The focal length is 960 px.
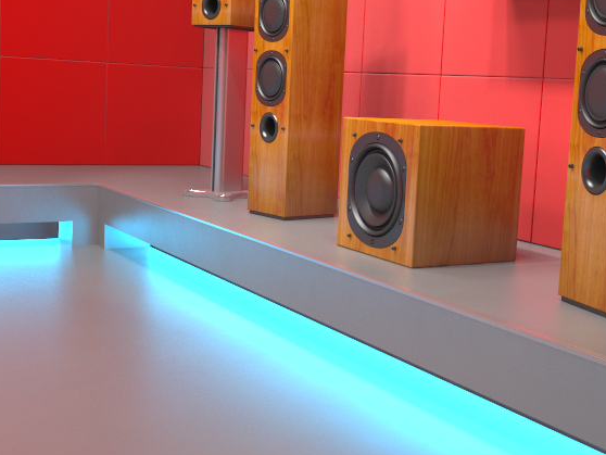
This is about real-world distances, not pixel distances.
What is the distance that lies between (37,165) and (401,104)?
198 centimetres

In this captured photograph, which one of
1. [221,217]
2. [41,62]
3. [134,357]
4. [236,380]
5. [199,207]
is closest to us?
[236,380]

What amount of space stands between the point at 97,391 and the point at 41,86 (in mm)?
2749

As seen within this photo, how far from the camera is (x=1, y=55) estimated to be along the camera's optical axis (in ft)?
14.7

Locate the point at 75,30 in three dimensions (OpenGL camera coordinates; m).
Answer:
(-1.08, 0.93, -4.63)

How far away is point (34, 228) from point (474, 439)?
2615 millimetres

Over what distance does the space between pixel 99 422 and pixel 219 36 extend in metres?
1.96

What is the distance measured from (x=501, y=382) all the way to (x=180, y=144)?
3356 mm

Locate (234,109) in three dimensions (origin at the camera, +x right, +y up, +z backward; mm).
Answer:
(-260, 449, -3660)

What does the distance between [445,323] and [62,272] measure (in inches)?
71.8

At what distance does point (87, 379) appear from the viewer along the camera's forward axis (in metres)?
2.24

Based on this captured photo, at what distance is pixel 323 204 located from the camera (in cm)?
324

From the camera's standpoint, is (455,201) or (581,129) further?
(455,201)

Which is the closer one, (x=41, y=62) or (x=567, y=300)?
(x=567, y=300)

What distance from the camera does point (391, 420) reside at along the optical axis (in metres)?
2.03

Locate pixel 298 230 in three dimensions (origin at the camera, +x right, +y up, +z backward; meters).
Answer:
(-0.01, -0.01, -2.95)

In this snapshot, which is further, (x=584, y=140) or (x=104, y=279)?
(x=104, y=279)

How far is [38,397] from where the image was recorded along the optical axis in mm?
2104

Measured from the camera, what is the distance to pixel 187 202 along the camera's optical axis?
3.50 m

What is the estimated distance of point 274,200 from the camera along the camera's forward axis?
318cm

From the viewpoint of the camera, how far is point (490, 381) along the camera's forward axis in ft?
6.18

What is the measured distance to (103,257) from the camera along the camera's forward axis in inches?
147

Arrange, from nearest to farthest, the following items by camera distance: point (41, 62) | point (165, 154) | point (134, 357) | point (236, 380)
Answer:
point (236, 380), point (134, 357), point (41, 62), point (165, 154)
